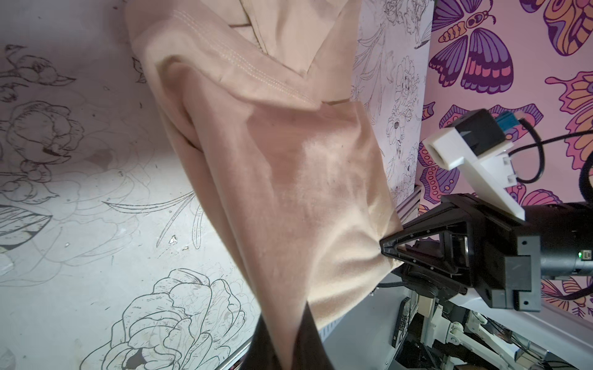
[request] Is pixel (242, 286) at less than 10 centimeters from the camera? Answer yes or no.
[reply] no
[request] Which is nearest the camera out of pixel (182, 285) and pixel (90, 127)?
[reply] pixel (90, 127)
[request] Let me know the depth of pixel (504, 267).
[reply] 15.8 centimeters
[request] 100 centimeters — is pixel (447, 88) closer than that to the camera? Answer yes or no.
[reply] yes
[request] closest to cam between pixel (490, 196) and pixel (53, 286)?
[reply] pixel (53, 286)
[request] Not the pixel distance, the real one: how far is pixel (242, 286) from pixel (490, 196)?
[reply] 25.5 centimeters
